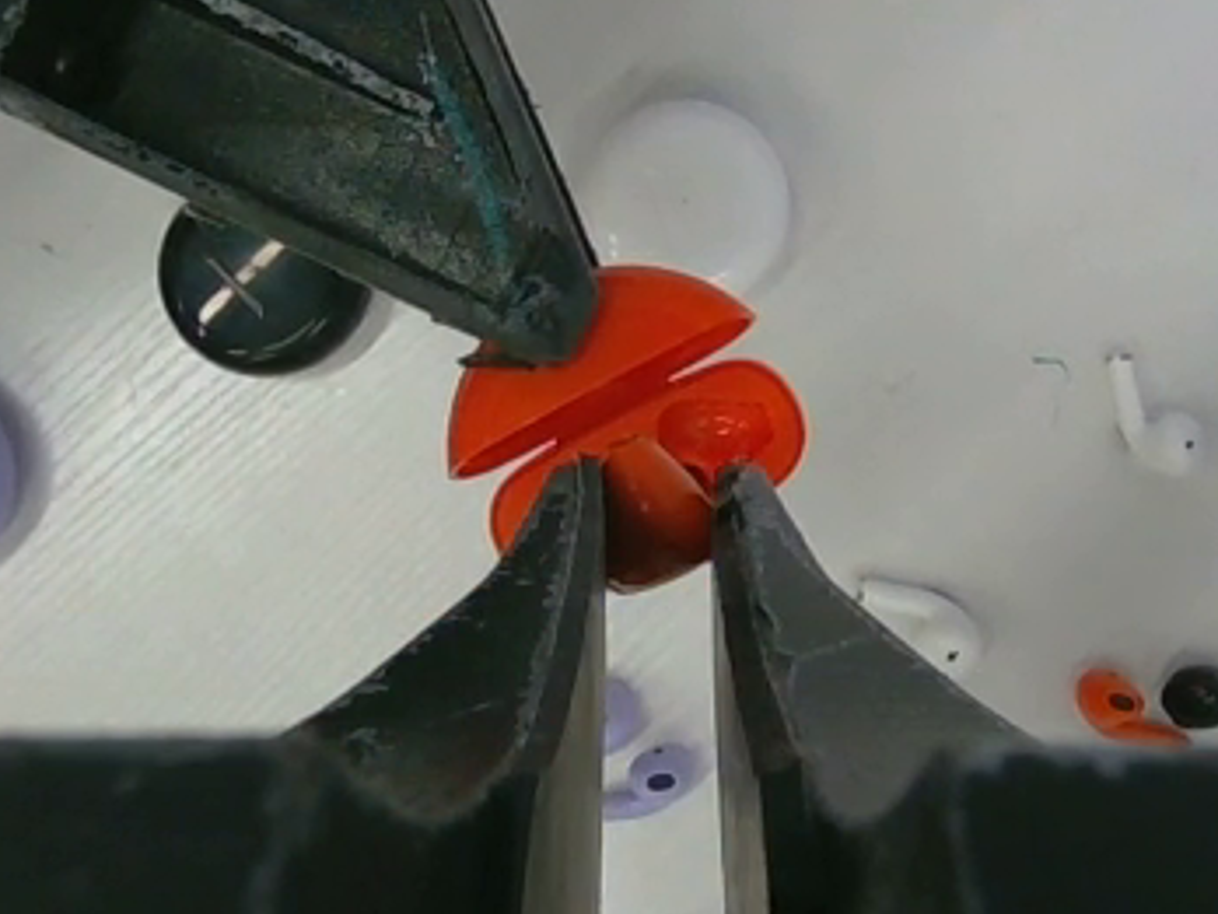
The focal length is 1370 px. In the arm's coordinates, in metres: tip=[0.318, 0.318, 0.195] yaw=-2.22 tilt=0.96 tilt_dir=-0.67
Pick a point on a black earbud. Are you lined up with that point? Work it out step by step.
Black earbud: at (1198, 698)
Going straight down, the gripper lands at: (665, 491)
Gap right in the image ≈ 0.129 m
Gap up in the image ≈ -0.057 m
Image right, in the arm's axes = (cos(yaw), sin(yaw)) = (cos(-2.22), sin(-2.22)) = (-0.605, -0.797)
Image up, in the arm's axes = (-sin(yaw), cos(yaw)) = (0.797, -0.605)
Move = gap right * image right + gap up * image up = 0.129 * (-0.605, -0.797) + (-0.057) * (0.797, -0.605) = (-0.123, -0.068) m
Goal = tip + move = (0.318, 0.318) + (-0.123, -0.068) = (0.195, 0.250) m
Length of the move = sqrt((-0.123)^2 + (-0.068)^2) = 0.141 m
Lined up (within 0.02 m)? 0.141 >= 0.02, so no
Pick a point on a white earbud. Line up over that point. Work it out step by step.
White earbud: at (1160, 439)
Going straight down, the gripper lands at: (665, 491)
Gap right in the image ≈ 0.121 m
Gap up in the image ≈ 0.005 m
Image right, in the arm's axes = (cos(yaw), sin(yaw)) = (cos(-2.22), sin(-2.22)) = (-0.605, -0.797)
Image up, in the arm's axes = (-sin(yaw), cos(yaw)) = (0.797, -0.605)
Move = gap right * image right + gap up * image up = 0.121 * (-0.605, -0.797) + 0.005 * (0.797, -0.605) = (-0.069, -0.099) m
Goal = tip + move = (0.318, 0.318) + (-0.069, -0.099) = (0.249, 0.219) m
Length of the move = sqrt((-0.069)^2 + (-0.099)^2) = 0.121 m
Lined up to begin with (within 0.02 m)? 0.121 >= 0.02, so no
